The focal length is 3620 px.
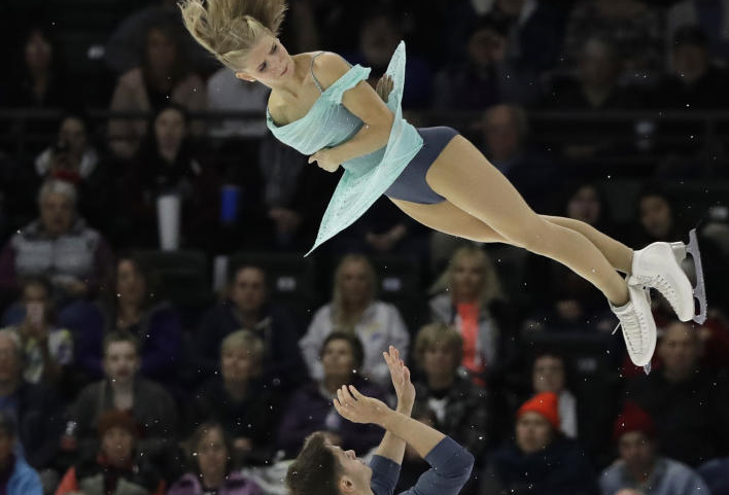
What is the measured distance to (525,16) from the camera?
21.4 metres

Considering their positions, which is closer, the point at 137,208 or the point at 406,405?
the point at 406,405

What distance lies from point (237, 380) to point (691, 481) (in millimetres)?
2441

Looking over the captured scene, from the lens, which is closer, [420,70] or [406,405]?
[406,405]

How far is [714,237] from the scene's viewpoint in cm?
1890

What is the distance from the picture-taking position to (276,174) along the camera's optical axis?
66.3ft

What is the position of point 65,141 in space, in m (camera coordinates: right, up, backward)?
(-1.70, 0.60, -20.60)

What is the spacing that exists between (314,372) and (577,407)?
142 centimetres

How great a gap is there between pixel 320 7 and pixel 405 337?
4.31 metres

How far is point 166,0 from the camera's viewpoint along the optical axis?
865 inches

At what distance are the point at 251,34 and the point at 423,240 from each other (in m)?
8.28

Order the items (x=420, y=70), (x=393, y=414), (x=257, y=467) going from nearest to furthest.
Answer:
(x=393, y=414)
(x=257, y=467)
(x=420, y=70)

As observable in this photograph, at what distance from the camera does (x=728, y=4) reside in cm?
2128

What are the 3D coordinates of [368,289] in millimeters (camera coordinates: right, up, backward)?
(18, -216, -18484)

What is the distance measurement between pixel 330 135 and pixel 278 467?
5.38 m

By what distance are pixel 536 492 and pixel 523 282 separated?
2.61 m

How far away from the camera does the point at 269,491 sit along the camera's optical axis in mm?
17105

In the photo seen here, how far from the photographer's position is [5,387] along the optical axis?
59.8ft

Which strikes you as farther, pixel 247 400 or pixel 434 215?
pixel 247 400

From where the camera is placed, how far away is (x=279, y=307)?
737 inches

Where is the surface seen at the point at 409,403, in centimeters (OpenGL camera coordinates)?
(16, -56, -1288)

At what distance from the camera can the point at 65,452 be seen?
17951 millimetres

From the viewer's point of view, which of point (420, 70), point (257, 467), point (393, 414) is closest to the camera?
point (393, 414)
